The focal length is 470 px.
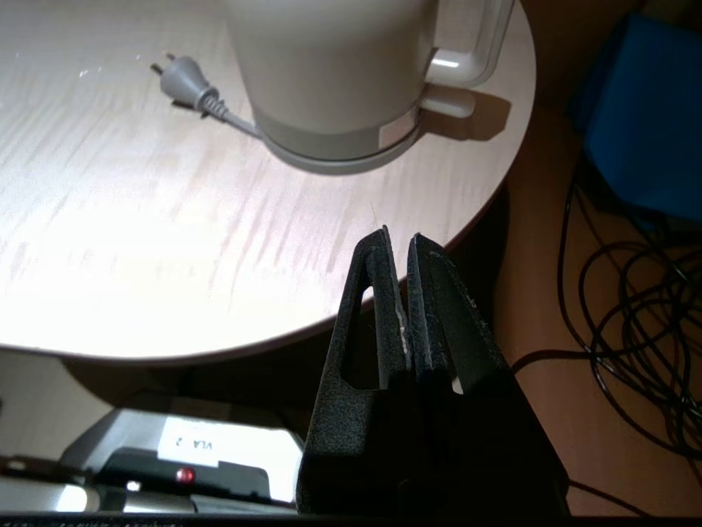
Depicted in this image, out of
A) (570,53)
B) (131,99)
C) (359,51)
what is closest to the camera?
(359,51)

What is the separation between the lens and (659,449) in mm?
533

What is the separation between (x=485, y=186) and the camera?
1.156ft

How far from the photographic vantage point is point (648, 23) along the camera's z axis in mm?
601

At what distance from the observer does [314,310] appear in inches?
12.42

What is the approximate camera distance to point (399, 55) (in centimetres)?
28.0

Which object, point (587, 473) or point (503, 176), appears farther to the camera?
point (587, 473)

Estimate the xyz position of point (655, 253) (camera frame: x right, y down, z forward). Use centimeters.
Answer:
(42.7, -1.4, 64.0)

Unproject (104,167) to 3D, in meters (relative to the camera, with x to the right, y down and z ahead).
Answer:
(-0.199, -0.078, 0.385)

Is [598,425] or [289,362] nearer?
[598,425]

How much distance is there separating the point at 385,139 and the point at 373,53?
0.078m

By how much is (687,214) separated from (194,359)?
25.44 inches

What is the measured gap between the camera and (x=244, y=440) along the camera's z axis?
0.751 metres

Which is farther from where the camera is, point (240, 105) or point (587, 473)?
point (587, 473)

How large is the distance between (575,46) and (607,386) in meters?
0.522

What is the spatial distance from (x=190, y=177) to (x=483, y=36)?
0.777ft

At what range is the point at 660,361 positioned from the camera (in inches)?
22.65

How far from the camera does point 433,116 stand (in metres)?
0.384

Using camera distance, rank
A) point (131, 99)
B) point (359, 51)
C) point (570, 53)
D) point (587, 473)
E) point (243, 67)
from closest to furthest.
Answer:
1. point (359, 51)
2. point (243, 67)
3. point (131, 99)
4. point (587, 473)
5. point (570, 53)

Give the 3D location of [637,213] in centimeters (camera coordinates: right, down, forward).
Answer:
(41.2, -7.2, 65.8)

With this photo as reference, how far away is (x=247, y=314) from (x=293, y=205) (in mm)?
89

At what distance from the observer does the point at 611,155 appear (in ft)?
2.002

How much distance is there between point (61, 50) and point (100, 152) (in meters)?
0.147
